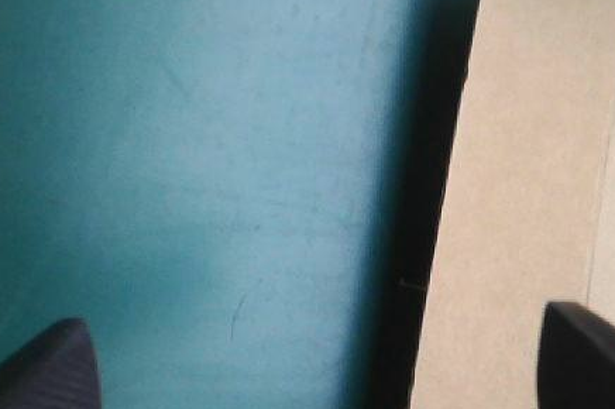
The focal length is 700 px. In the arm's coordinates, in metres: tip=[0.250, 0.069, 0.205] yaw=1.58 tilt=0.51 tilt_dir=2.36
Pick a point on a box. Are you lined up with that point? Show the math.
Box: pixel (608, 176)
Where the gripper would land: (169, 265)
Error right in the image: about 0.194 m
Error up in the image: about 0.026 m
Image right, in the arm's axes = (cos(yaw), sin(yaw)) = (cos(1.58), sin(1.58)) = (-0.009, 1.000)
Image up, in the arm's axes = (-sin(yaw), cos(yaw)) = (-1.000, -0.009)
Move = error right * image right + error up * image up = 0.194 * (-0.009, 1.000) + 0.026 * (-1.000, -0.009) = (-0.028, 0.194) m
Goal = tip + move = (0.250, 0.069) + (-0.028, 0.194) = (0.222, 0.263) m
Distance to move = sqrt((-0.028)^2 + 0.194^2) = 0.196 m
Lined up (within 0.02 m)? 0.196 >= 0.02, so no
